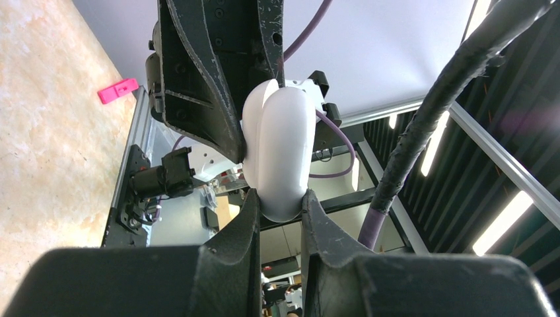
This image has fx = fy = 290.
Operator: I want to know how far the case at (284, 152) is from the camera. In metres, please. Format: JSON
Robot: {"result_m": 0.120}
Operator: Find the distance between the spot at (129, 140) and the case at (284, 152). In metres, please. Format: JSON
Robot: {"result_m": 0.615}
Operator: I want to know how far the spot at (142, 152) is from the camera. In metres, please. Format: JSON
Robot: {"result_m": 0.674}
